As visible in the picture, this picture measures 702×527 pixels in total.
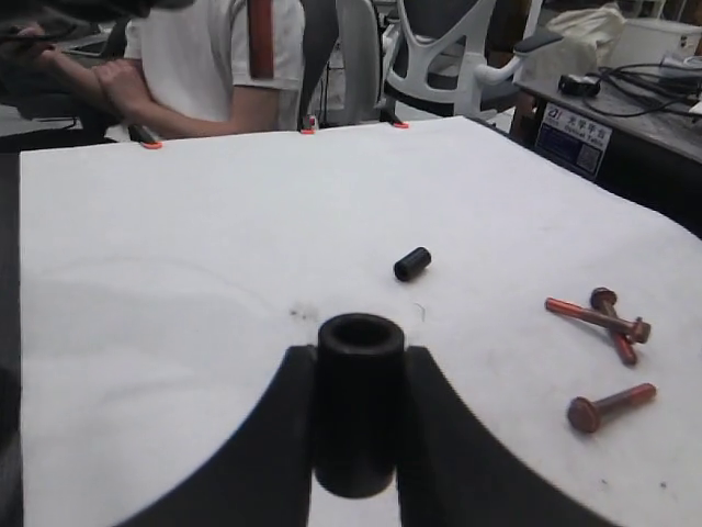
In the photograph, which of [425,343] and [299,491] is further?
[425,343]

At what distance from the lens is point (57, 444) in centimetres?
27.8

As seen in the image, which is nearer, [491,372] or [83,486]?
[83,486]

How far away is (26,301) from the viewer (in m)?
0.370

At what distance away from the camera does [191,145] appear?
0.627 metres

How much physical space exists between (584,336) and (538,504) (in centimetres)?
36.5

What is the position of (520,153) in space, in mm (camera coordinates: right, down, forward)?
(217, -116, 712)

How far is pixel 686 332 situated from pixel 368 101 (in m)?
0.665

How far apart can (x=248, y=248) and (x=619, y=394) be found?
295 mm

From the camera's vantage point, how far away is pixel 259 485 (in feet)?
0.219

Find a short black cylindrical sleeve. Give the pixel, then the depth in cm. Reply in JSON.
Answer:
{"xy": [357, 400], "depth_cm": 10.5}

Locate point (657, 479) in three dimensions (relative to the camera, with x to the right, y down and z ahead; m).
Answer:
(0.166, 0.132, 0.297)

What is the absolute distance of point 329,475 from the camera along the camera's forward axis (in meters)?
0.109

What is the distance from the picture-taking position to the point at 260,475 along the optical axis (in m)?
0.069

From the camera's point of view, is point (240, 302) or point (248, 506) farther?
point (240, 302)

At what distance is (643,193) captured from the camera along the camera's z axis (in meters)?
0.658

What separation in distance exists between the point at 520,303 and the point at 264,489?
383mm

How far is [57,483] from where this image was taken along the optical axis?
0.260 meters
